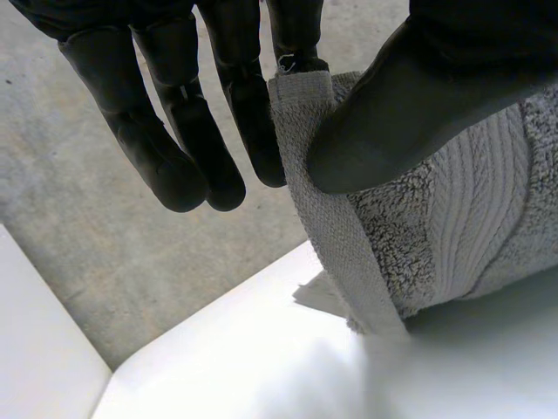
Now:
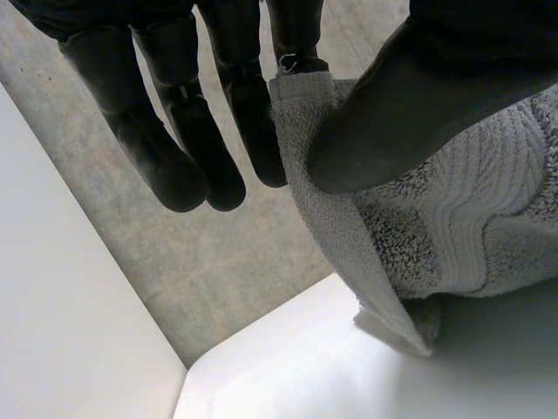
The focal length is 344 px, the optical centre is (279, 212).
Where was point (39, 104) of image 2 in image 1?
out of view
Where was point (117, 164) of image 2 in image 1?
[29, 151]
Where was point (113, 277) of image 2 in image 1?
[24, 275]
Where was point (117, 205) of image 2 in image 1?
[30, 197]
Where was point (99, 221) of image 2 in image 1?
[9, 214]
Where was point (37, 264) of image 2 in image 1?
out of view
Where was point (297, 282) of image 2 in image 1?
[232, 275]
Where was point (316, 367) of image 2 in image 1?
[238, 359]
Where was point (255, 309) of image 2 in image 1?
[187, 305]
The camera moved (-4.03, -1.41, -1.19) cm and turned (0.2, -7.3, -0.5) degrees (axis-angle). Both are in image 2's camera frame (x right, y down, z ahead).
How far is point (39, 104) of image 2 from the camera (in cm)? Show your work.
Same point in image 1: out of view, so can't triangulate
Estimated depth ≈ 57.0 cm
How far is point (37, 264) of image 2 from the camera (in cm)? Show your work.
Same point in image 1: out of view, so can't triangulate
Estimated depth ≈ 40.3 cm
